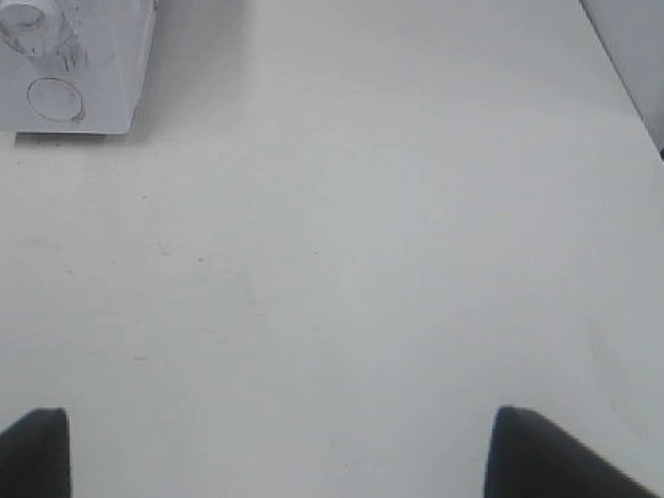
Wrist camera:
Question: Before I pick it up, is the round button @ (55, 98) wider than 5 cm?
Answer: no

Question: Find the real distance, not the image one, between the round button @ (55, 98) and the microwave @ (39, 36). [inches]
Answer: The distance is about 2.4 in.

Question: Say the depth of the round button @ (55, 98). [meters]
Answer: I'd say 0.486 m.

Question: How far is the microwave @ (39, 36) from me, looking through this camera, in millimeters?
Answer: I'd estimate 431 mm.

